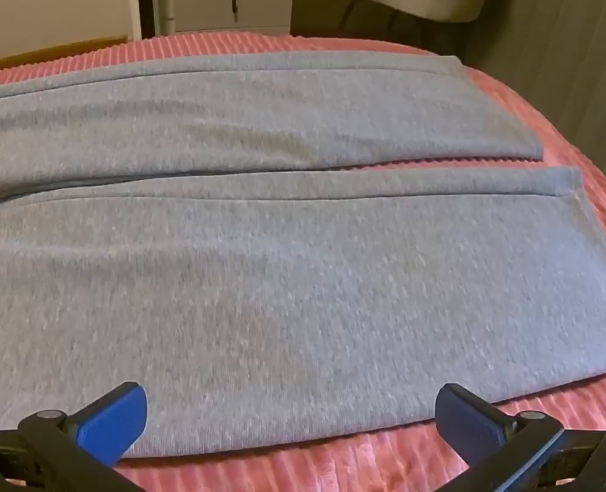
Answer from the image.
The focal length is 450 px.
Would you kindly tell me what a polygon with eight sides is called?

A polygon with eight sides is called an octagon.

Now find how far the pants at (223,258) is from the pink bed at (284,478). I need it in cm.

From the pink bed at (284,478) to the pants at (223,258) it is 14.1 centimetres.

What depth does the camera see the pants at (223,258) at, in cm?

Looking through the camera, the pants at (223,258) are about 28.7 centimetres away.

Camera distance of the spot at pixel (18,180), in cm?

The image puts the spot at pixel (18,180) at a depth of 31.4 centimetres.

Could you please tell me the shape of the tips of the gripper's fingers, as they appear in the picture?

Roughly rectangular

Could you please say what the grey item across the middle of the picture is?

A pair of pants

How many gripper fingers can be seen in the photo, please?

Two

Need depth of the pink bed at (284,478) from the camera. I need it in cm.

The estimated depth of the pink bed at (284,478) from the camera is 21.7 centimetres.

